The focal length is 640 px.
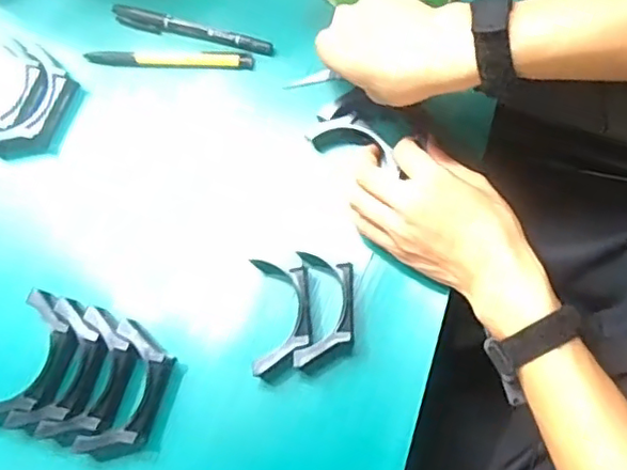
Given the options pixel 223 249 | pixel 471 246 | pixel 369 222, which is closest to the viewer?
pixel 471 246

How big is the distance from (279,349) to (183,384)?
81 mm

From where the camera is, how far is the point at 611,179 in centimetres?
53.3

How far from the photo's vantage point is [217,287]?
52.4cm

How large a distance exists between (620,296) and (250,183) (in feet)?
1.030

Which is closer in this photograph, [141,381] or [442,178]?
[442,178]

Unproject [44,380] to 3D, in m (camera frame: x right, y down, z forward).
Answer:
(-0.181, 0.100, 0.478)

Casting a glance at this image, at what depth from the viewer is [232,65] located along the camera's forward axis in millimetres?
542

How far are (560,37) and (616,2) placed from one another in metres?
0.036

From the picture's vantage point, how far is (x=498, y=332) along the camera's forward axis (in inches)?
16.47

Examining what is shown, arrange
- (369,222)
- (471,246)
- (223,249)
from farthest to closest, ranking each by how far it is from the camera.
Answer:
(223,249) → (369,222) → (471,246)

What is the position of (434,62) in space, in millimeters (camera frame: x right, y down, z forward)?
(75, -107, 388)

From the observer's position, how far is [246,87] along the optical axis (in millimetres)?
544

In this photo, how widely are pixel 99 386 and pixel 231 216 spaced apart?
0.517 feet

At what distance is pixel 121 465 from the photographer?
1.570 ft

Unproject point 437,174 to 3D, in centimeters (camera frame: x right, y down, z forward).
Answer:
(8.5, -4.1, 42.8)

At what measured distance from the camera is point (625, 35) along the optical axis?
336 millimetres

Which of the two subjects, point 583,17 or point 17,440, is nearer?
point 583,17

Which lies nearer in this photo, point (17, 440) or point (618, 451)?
point (618, 451)

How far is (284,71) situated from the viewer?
1.766 ft

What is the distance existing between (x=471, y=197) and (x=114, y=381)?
0.277 meters

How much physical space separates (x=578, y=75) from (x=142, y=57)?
1.167 feet

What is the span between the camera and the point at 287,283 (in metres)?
0.477
